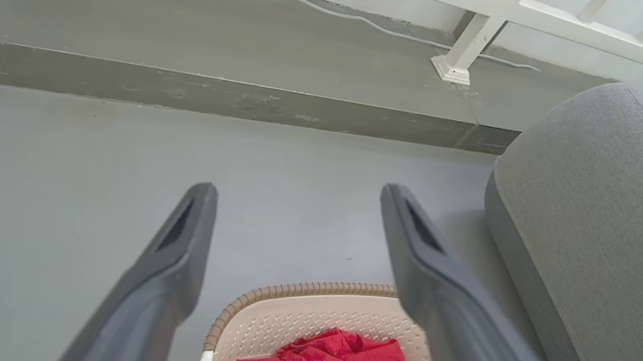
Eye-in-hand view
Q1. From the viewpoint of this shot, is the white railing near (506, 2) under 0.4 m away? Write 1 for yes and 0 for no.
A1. 0

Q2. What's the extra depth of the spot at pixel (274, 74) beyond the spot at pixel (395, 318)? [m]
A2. 0.218 m

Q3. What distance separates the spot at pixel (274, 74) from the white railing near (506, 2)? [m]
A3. 0.441 m

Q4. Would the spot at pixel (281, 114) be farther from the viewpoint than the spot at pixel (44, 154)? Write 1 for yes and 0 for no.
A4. 1

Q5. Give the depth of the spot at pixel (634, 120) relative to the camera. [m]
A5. 0.511 m

